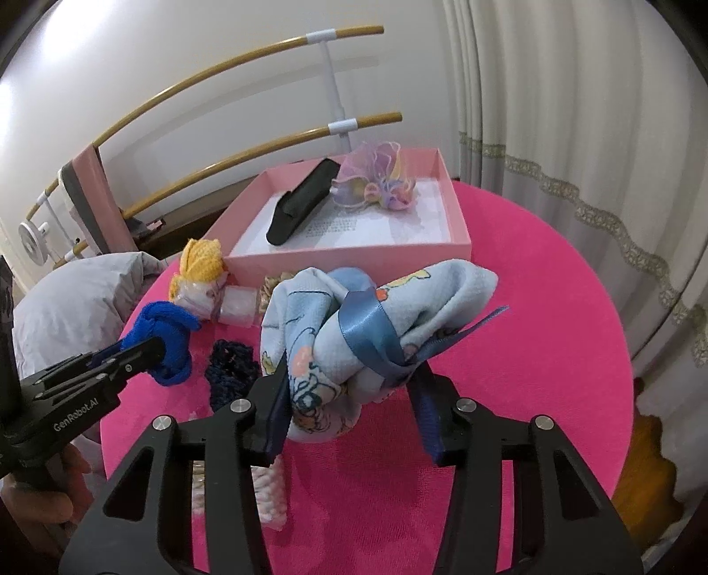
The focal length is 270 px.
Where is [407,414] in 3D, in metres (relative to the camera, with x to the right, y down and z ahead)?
(0.039, 0.089, 0.169)

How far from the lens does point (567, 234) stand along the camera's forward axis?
867 mm

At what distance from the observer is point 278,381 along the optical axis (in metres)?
0.089

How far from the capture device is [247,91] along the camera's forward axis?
1.146 metres

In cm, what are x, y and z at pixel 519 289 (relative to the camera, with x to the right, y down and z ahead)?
(15.7, 0.4, 21.9)

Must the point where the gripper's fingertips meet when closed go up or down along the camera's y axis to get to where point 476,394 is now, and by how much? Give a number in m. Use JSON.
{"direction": "down", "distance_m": 0.041}

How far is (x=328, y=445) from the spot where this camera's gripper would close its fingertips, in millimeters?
82

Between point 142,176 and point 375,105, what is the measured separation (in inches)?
60.06

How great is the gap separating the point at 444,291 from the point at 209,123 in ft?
5.521

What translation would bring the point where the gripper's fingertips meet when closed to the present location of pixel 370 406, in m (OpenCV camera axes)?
(0.013, 0.049, 0.049)

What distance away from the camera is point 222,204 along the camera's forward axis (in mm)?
1311

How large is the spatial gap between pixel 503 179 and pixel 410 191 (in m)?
1.185

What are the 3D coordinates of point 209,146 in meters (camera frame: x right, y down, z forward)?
(-0.834, -0.822, 1.305)

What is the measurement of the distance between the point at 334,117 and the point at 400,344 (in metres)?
1.655

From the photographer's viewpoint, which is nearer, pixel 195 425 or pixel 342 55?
pixel 195 425

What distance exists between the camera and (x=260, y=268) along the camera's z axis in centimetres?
25.2

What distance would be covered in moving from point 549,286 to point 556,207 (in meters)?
1.057

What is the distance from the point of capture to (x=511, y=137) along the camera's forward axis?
3.184ft

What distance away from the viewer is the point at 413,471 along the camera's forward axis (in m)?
0.140

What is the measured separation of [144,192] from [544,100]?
2.209 metres

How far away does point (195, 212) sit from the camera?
52.81 inches

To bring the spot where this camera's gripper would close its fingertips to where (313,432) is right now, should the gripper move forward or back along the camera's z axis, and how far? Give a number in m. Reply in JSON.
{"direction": "back", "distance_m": 0.036}

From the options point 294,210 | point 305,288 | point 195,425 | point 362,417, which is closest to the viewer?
point 195,425

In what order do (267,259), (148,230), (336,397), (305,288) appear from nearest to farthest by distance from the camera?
(336,397)
(305,288)
(267,259)
(148,230)

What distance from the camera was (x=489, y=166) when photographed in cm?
125.0

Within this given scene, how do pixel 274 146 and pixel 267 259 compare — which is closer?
pixel 267 259

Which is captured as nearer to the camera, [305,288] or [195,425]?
[195,425]
